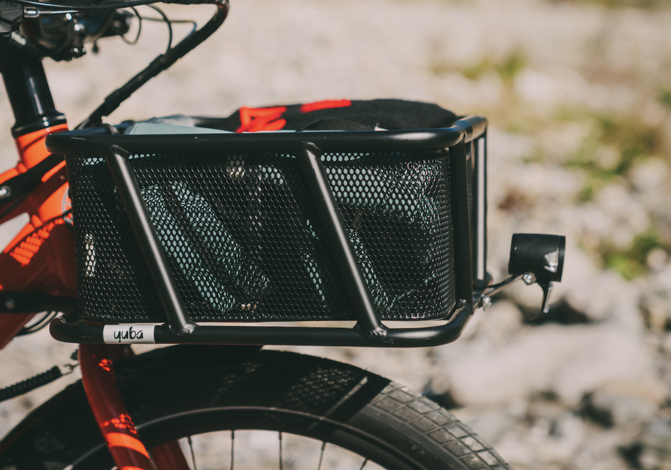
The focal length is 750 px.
Between point (287, 379) and the white label sticker at pixel (128, 334), the lens is nearest to the white label sticker at pixel (128, 334).
The distance between the camera and the black metal basket at pixel (279, 224) comes out to 28 in.
In this image, the depth of the basket frame tube at pixel (339, 243) is roughly 28 in.
In this image, the depth of point (396, 312) is roughly 29 in.
